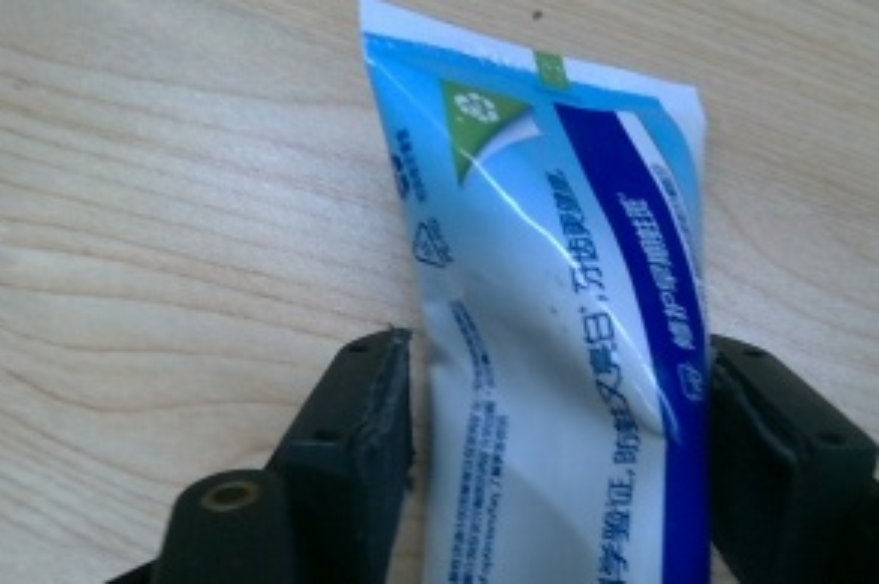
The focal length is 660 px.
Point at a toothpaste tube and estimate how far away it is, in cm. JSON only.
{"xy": [543, 142], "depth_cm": 8.5}
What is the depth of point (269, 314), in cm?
11.2
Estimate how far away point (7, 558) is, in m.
0.103
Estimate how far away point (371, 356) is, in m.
0.090
